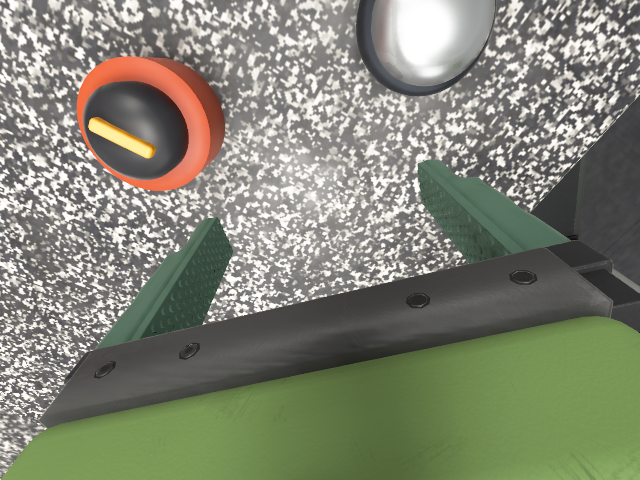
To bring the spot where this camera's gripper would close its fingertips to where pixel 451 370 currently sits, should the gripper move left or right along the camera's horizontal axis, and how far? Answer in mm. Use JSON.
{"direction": "right", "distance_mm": 20}

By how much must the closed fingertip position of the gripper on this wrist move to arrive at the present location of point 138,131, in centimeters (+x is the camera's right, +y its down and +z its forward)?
(-13.0, -6.1, 5.3)

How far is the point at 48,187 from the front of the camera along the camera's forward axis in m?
0.34

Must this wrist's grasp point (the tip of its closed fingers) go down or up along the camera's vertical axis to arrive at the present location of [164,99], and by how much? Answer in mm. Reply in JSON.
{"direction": "up", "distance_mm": 87}

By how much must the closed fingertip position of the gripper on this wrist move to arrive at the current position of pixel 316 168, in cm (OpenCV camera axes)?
(-0.3, -5.6, 15.5)

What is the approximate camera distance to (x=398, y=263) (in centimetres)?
39.5

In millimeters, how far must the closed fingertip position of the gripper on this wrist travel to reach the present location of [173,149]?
140

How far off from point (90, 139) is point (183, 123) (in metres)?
0.07

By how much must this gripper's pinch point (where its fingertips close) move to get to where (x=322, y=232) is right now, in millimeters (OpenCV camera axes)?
(3, 8, 189)

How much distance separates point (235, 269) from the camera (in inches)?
15.55

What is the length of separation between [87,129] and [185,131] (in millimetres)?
66

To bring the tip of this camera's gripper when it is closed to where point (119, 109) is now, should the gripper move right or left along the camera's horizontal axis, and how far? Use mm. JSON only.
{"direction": "left", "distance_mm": 140}

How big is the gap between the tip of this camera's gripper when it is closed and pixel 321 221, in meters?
0.18

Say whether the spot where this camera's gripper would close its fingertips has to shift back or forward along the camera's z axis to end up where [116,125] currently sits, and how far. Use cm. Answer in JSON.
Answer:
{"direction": "forward", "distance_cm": 5.1}

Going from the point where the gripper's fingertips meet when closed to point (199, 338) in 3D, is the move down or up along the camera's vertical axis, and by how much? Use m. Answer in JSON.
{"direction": "down", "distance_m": 0.039}

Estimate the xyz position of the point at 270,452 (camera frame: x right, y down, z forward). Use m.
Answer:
(-0.007, 0.030, 0.048)

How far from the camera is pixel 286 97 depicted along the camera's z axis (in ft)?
1.01

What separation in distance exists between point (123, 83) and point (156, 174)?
66 millimetres

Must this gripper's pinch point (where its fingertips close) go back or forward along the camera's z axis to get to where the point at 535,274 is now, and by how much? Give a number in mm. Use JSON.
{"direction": "back", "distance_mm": 120}

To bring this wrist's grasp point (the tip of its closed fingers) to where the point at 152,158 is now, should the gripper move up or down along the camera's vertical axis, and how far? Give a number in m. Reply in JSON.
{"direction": "up", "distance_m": 0.044}
